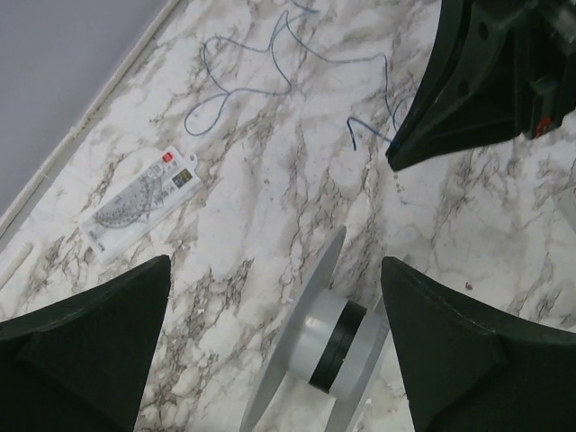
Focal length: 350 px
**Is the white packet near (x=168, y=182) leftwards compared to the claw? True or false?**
True.

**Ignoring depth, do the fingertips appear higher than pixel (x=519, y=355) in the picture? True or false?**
True.

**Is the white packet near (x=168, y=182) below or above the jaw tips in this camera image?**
The white packet near (x=168, y=182) appears above the jaw tips in the camera image.

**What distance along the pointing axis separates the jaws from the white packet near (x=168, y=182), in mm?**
Around 272 millimetres forward.

